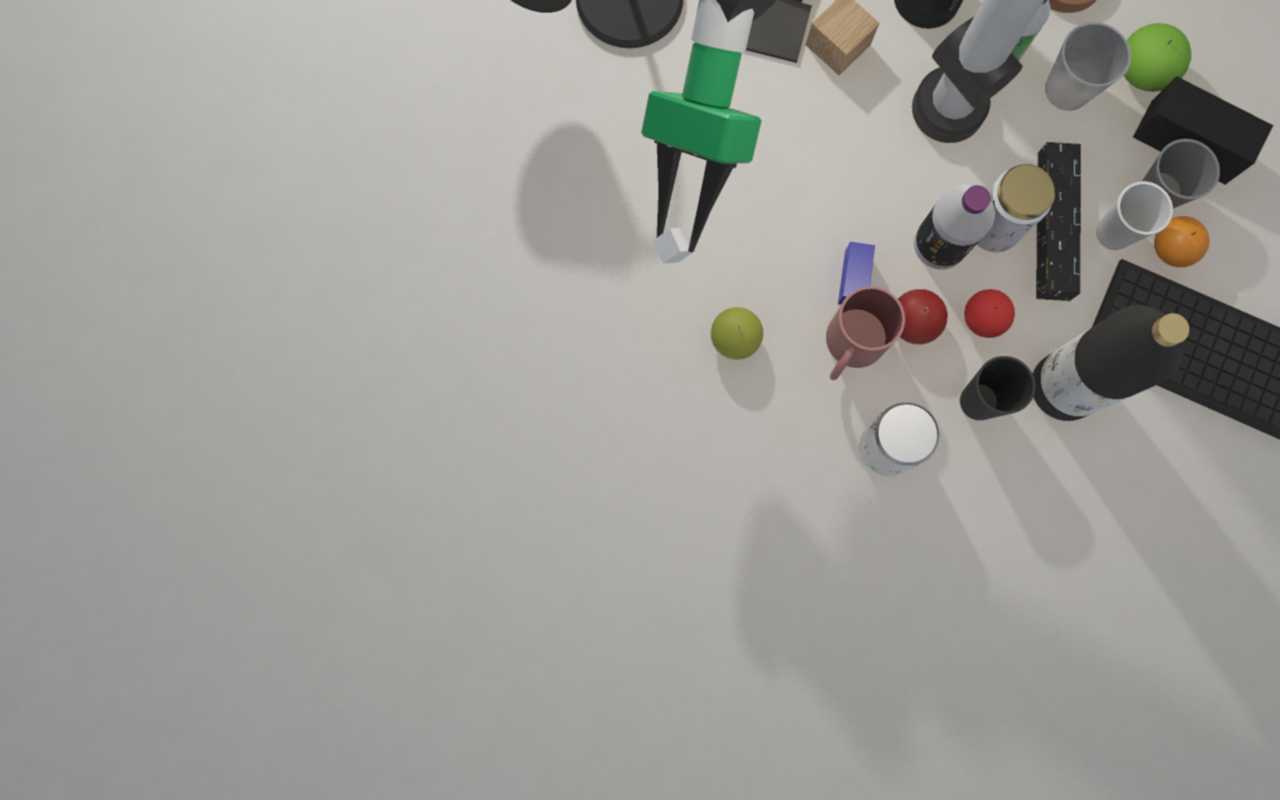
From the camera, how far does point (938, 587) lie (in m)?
1.477

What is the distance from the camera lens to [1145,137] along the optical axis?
1560 millimetres

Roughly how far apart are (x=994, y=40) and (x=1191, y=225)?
37.5cm

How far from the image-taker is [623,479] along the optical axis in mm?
1499

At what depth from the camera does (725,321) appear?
147.7 cm

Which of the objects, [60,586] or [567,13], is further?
[567,13]

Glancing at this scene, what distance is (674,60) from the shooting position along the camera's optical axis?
1594 mm

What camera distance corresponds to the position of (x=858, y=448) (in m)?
1.506

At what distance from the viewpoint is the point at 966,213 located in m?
1.399

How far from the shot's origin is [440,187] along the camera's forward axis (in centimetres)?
156.4

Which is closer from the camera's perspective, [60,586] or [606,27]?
[60,586]

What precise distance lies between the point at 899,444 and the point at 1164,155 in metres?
0.512

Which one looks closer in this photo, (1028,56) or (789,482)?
(789,482)

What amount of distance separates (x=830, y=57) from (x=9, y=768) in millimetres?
1320

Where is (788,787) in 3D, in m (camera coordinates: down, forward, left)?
(0.454, 1.437, -0.174)

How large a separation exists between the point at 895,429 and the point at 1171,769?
52.2cm

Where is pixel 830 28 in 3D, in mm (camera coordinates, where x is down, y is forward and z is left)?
(-466, 1537, -239)

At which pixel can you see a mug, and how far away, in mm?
(865, 326), 1528 mm
